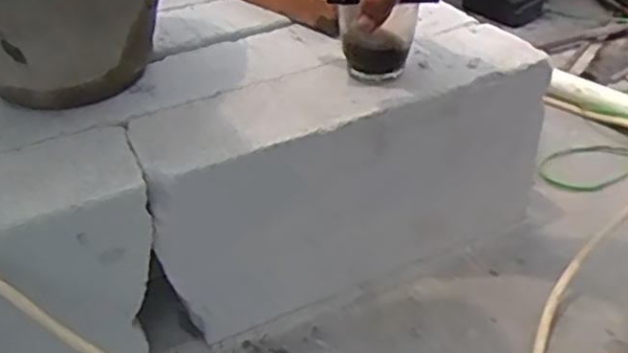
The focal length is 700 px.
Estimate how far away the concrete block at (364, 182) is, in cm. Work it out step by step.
Endpoints: (153, 218), (551, 70)
True span ~ 40.9 cm
Span in pixels = sqrt((551 - 153)**2 + (218 - 70)**2) = 425 px
Distance = focal length * true span / span in pixels = 700 * 40.9 / 425 = 67.4 cm
